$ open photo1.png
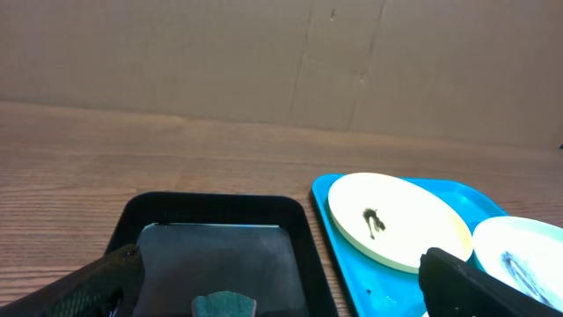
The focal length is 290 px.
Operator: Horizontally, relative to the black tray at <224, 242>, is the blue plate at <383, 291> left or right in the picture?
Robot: right
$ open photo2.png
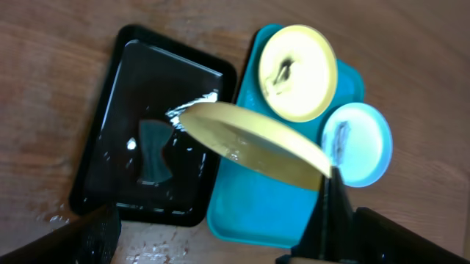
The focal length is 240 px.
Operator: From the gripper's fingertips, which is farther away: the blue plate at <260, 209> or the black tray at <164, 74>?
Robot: the blue plate
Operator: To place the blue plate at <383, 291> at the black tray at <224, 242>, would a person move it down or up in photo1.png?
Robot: up
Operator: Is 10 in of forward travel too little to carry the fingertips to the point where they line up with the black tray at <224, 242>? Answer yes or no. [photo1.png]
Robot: no
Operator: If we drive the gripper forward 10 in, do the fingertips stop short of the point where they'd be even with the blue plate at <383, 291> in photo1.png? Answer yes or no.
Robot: no
